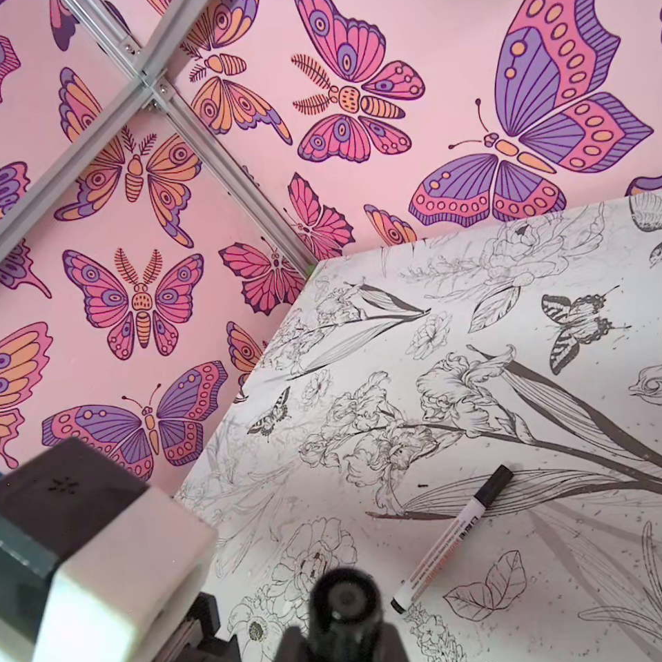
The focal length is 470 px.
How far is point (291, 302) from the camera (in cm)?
92.1
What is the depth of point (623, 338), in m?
0.381
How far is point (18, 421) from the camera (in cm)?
66.9
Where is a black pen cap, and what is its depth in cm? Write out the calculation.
Pixel: (346, 598)
Edge pixels: (310, 658), (372, 661)
Apparent span = sqrt((372 - 310)^2 + (661 - 658)^2) = 62 px
Actual span ≈ 1.1 cm
Distance = focal length * actual span / apparent span = 470 * 1.1 / 62 = 8.3 cm
